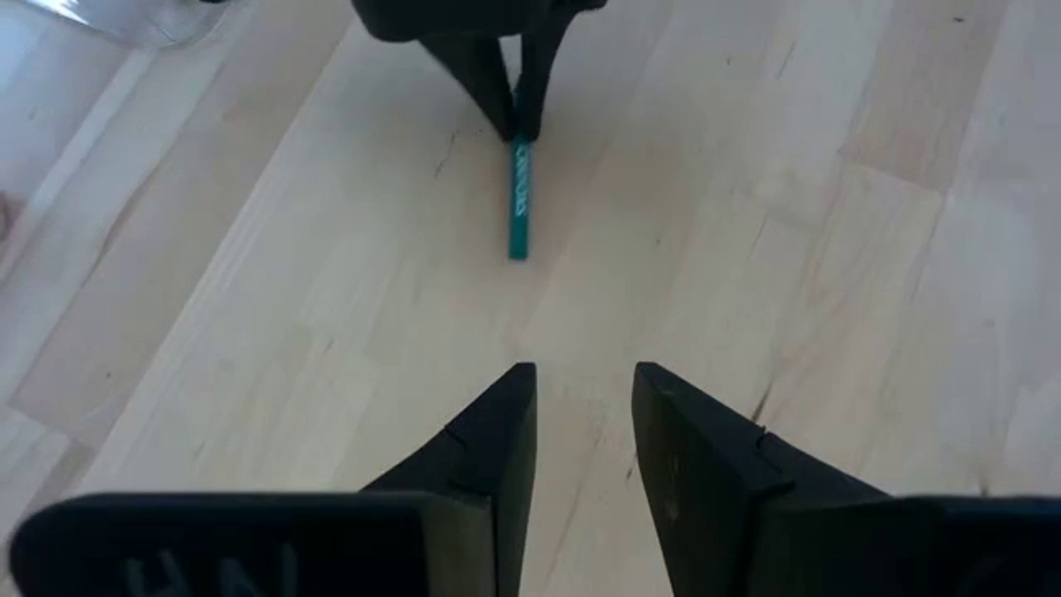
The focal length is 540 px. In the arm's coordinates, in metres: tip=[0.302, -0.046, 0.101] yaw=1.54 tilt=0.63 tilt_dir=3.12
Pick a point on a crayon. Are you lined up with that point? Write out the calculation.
Crayon: at (519, 203)
Going straight down, the gripper lands at: (562, 428)
Offset right in the image ≈ -0.018 m
Offset up in the image ≈ 0.095 m
Image right, in the arm's axes = (cos(yaw), sin(yaw)) = (cos(1.54), sin(1.54)) = (0.031, 1.000)
Image up, in the arm's axes = (-sin(yaw), cos(yaw)) = (-1.000, 0.031)
Move = offset right * image right + offset up * image up = -0.018 * (0.031, 1.000) + 0.095 * (-1.000, 0.031) = (-0.096, -0.015) m
New position = tip + move = (0.302, -0.046) + (-0.096, -0.015) = (0.206, -0.061) m
Distance to move = sqrt((-0.096)^2 + (-0.015)^2) = 0.097 m
Lined up (within 0.02 m)? 0.097 >= 0.02, so no
